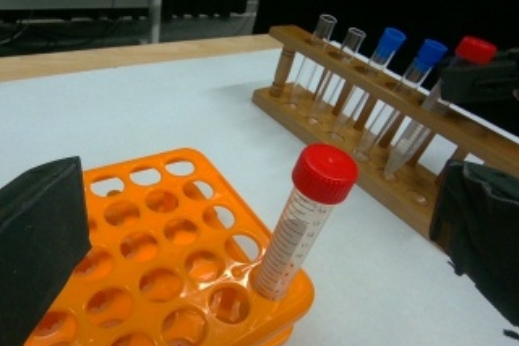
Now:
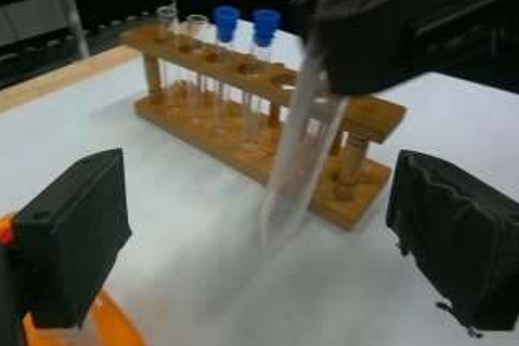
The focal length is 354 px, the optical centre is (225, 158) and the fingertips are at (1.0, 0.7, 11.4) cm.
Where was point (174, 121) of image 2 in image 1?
[292, 116]
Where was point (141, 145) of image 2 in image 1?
[257, 129]
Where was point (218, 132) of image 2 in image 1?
[332, 137]
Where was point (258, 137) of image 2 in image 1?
[371, 151]
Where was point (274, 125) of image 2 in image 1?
[385, 146]
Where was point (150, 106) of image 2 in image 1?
[269, 97]
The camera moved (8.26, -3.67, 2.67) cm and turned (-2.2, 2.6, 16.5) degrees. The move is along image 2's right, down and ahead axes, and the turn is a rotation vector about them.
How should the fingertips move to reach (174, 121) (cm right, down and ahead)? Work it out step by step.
In image 1: (292, 116)
Lens distortion: small
Without the rotation = (292, 116) rotated by (2.2, -2.6, -16.5) degrees = (259, 88)
Shift in x = 259 − 174 = 85 px
Pixels from centre = 259 − 225 = 34 px
Depth = (focal length × move right − pixels from centre × move ahead) ÷ shift = (354 × 8.26 − 34 × 2.67) ÷ 85 = (2924.04 − 90.78) ÷ 85 = 2833.26 ÷ 85 = 33.3 cm
Right of the camera = (x − centre x) × depth ÷ focal length = (174 − 225) × 33.3 ÷ 354 = -4.8 cm
Down from the camera = (y − centre y) × depth ÷ focal length = (121 − 158) × 33.3 ÷ 354 = -3.5 cm
Offset = (right, down, depth) − fingertips = (-4.8, -3.5, 33.3) − (1.0, 0.7, 11.4) = (-5.8, -4.2, 21.9) cm
Between the fingers? no
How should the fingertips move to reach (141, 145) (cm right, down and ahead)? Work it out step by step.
In image 1: (257, 129)
Lens distortion: small
Without the rotation = (257, 129) rotated by (2.2, -2.6, -16.5) degrees = (230, 110)
Shift in x = 230 − 141 = 89 px
Pixels from centre = 230 − 225 = 5 px
Depth = (focal length × move right − pixels from centre × move ahead) ÷ shift = (354 × 8.26 − 5 × 2.67) ÷ 89 = (2924.04 − 13.35) ÷ 89 = 2910.69 ÷ 89 = 32.7 cm
Right of the camera = (x − centre x) × depth ÷ focal length = (141 − 225) × 32.7 ÷ 354 = -7.8 cm
Down from the camera = (y − centre y) × depth ÷ focal length = (145 − 158) × 32.7 ÷ 354 = -1.2 cm
Offset = (right, down, depth) − fingertips = (-7.8, -1.2, 32.7) − (1.0, 0.7, 11.4) = (-8.8, -1.9, 21.3) cm
Between the fingers? no
